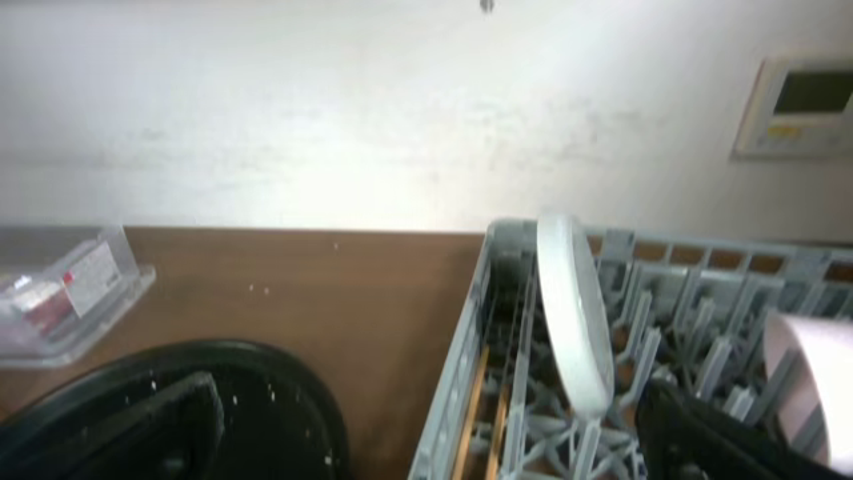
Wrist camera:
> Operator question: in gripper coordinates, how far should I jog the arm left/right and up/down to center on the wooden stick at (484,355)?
right 6.3 centimetres, down 22.8 centimetres
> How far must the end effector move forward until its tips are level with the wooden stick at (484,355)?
29.1 centimetres
